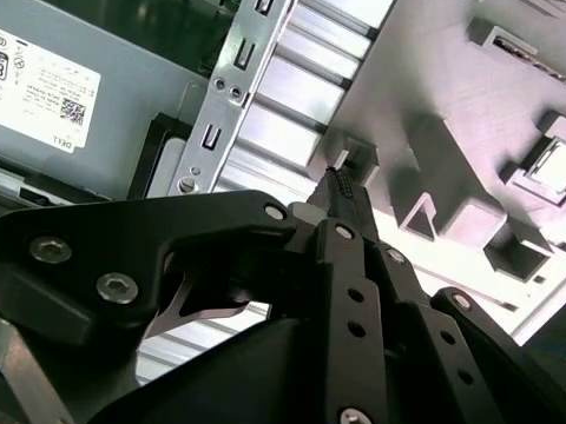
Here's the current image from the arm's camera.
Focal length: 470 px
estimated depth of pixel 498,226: 241mm
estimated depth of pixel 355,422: 66mm
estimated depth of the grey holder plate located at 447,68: 338mm
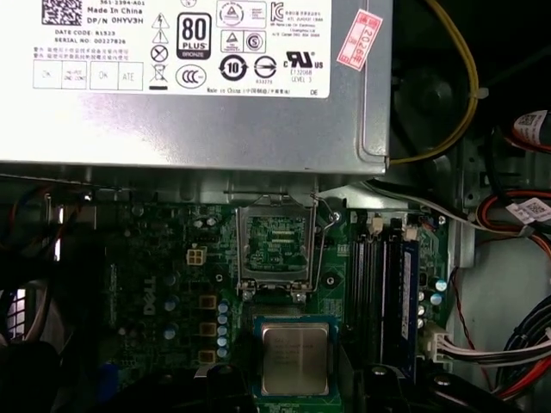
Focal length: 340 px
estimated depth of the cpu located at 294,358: 147mm
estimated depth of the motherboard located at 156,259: 229mm
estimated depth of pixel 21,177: 141mm
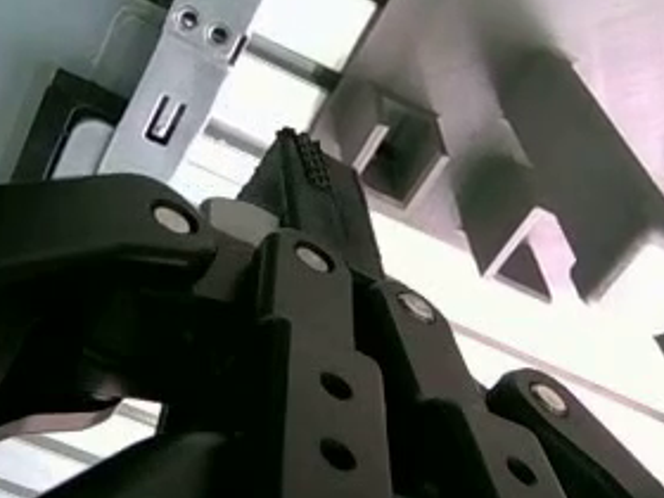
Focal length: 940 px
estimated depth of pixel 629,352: 465mm
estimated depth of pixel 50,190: 111mm
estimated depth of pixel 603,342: 460mm
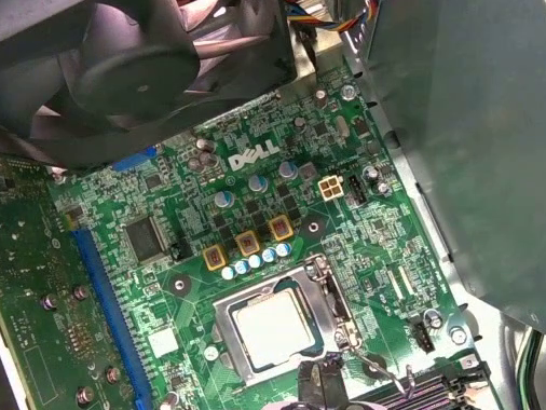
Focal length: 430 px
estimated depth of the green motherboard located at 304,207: 217mm
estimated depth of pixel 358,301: 212mm
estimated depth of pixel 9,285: 165mm
